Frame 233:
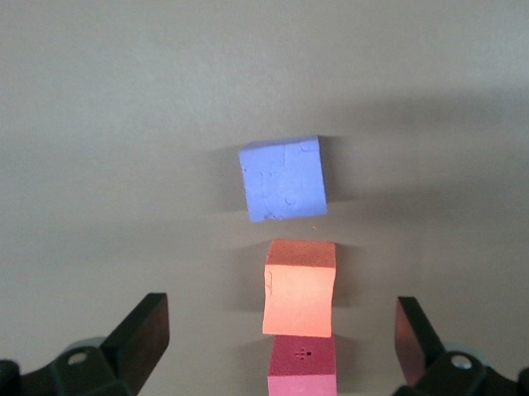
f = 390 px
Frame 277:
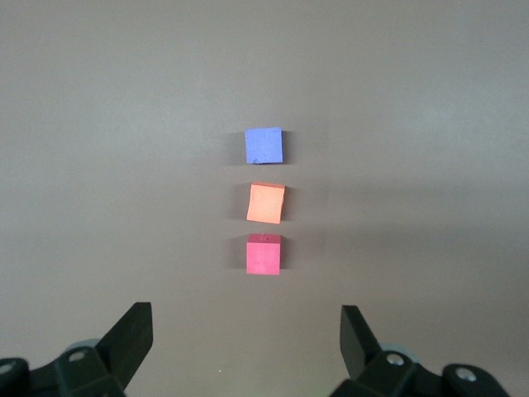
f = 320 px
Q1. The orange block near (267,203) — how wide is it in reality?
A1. 5.9 cm.

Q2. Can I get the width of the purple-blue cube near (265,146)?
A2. 6.3 cm.

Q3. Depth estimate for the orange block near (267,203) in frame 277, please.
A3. 56.0 cm.

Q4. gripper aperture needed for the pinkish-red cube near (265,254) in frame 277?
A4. 6.2 cm.

